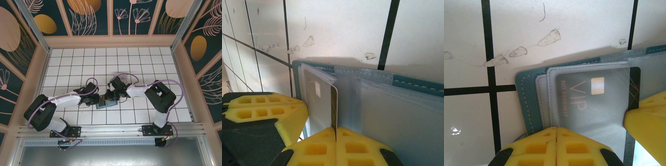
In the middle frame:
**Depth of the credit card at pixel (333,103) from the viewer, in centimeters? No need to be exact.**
9 cm

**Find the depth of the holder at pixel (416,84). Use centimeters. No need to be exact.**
6 cm

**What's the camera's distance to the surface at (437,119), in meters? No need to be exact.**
0.06 m

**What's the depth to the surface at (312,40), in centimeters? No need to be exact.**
11 cm

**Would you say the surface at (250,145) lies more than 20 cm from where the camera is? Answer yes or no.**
no

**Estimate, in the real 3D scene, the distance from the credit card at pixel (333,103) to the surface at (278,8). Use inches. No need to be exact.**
4 in

